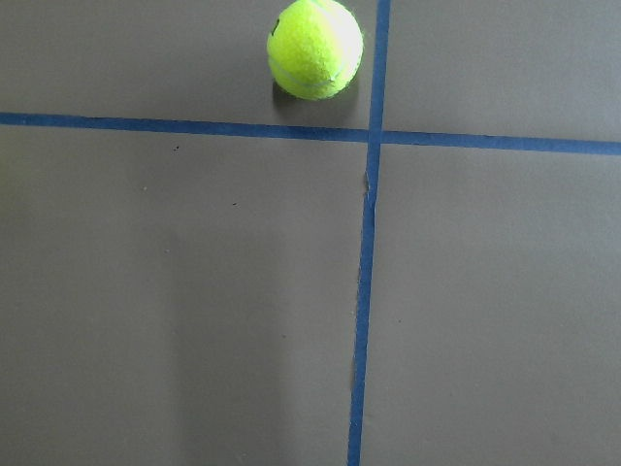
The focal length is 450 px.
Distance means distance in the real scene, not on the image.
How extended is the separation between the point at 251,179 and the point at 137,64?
0.429 feet

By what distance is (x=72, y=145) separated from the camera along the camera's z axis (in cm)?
36.7

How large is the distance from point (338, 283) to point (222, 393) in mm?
132

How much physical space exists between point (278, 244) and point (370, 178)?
0.296 feet

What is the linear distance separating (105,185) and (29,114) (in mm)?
87

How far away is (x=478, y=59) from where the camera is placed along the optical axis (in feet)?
1.141

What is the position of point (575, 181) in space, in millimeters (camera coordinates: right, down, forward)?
(205, -39, 348)

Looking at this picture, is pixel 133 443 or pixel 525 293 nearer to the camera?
pixel 525 293

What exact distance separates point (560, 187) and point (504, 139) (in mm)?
58

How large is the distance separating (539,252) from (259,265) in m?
0.221

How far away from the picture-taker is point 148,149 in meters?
0.364

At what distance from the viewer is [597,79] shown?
0.344m

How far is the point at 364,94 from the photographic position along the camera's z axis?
35.4 cm

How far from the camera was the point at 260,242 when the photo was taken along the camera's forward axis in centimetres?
36.3

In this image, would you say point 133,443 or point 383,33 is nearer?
point 383,33

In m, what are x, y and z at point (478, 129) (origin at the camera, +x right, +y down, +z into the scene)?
(0.130, -0.080, 0.350)

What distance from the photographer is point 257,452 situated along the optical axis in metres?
0.372

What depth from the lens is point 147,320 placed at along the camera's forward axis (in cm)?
37.1

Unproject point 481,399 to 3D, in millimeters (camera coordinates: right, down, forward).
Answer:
(136, 135, 360)

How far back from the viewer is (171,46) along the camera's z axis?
36.0cm
